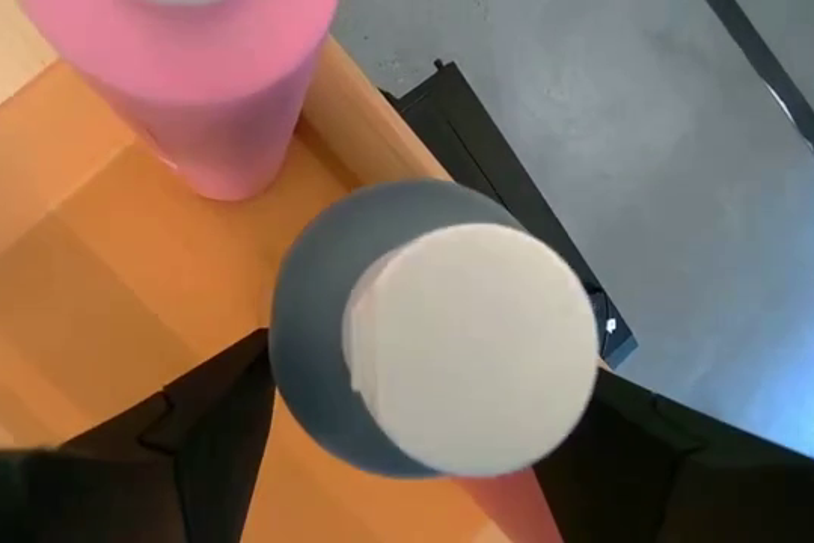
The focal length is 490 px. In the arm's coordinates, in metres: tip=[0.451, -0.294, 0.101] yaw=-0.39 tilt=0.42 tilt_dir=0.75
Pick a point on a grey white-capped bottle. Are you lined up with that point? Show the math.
Grey white-capped bottle: pixel (465, 347)
Where the gripper would land: (396, 350)
Gap right in the picture ~ -0.006 m (measured parallel to the ground, though from here the point appears right of the landing spot)
Gap up in the picture ~ 0.007 m
Picture right, in the arm's axes = (cos(yaw), sin(yaw)) = (cos(-0.39), sin(-0.39)) = (0.925, -0.380)
Picture up, in the arm's axes = (-sin(yaw), cos(yaw)) = (0.380, 0.925)
Move = gap right * picture right + gap up * picture up = -0.006 * (0.925, -0.380) + 0.007 * (0.380, 0.925) = (-0.003, 0.009) m
Goal = tip + move = (0.451, -0.294) + (-0.003, 0.009) = (0.448, -0.285) m
Distance to move = sqrt((-0.003)**2 + 0.009**2) = 0.009 m
Lined up (within 0.02 m)? 0.009 < 0.02, so yes
